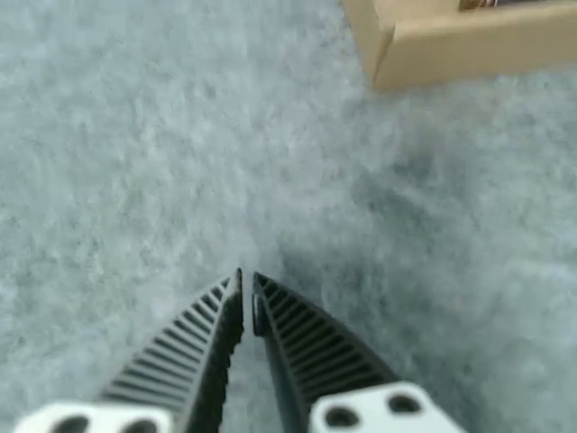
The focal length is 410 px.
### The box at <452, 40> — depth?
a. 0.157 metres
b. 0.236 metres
a. 0.157 metres

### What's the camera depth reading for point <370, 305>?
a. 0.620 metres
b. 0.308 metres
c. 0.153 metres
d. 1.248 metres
c. 0.153 metres

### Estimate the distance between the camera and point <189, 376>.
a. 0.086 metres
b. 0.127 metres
a. 0.086 metres

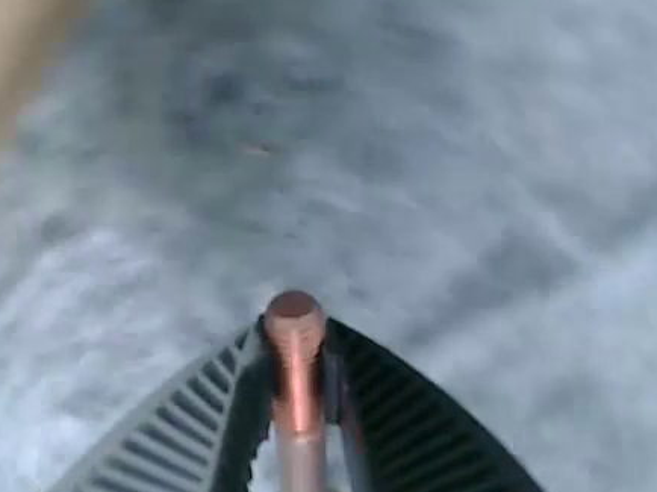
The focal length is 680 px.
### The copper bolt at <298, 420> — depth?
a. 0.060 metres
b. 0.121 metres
b. 0.121 metres

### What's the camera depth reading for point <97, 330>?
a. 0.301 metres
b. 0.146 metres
b. 0.146 metres

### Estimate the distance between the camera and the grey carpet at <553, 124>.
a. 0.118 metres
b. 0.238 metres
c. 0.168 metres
a. 0.118 metres

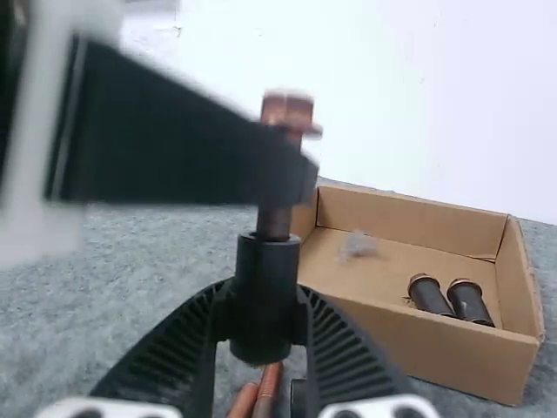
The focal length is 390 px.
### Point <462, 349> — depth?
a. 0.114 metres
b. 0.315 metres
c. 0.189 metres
c. 0.189 metres

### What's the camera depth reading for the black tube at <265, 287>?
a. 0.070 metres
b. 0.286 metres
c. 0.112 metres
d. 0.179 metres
c. 0.112 metres

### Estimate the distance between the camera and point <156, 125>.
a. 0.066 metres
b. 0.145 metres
a. 0.066 metres

